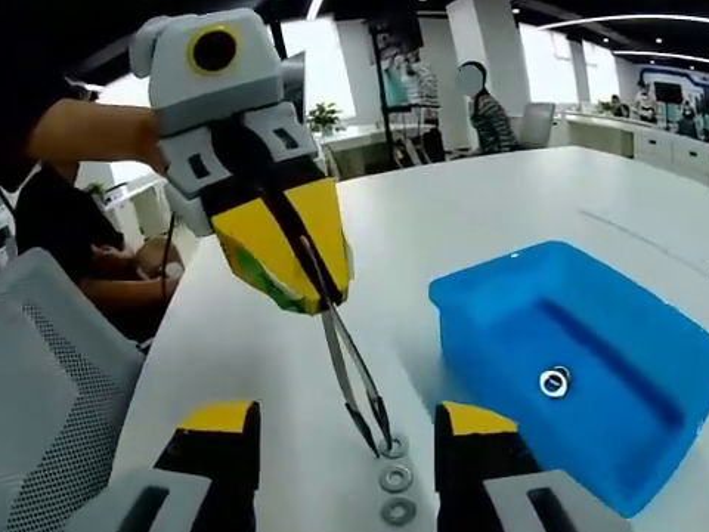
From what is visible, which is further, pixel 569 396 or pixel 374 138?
pixel 374 138

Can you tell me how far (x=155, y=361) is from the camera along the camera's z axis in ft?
0.764

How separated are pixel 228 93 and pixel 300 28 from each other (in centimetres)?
463.4

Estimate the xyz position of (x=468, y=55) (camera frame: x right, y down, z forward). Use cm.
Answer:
(159.4, -291.0, 338.3)

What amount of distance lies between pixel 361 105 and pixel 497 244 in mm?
4316

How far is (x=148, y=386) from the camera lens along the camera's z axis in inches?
8.04

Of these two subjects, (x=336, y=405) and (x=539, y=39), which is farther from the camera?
(x=539, y=39)

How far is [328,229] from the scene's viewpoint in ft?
0.353

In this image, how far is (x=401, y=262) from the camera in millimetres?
325

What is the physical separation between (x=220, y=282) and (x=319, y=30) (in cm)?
457.6

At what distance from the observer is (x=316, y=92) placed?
150.68 inches

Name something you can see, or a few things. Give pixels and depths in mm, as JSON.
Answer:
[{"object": "bench", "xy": [437, 220], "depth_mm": 413}]

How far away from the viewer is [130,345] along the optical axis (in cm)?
23.9

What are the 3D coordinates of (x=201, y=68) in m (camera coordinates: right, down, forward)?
(-0.077, -0.101, 0.121)

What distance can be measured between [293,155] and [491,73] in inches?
171.59

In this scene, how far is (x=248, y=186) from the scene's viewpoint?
0.116m

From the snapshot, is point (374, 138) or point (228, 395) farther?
point (374, 138)

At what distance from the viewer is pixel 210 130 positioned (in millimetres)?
145
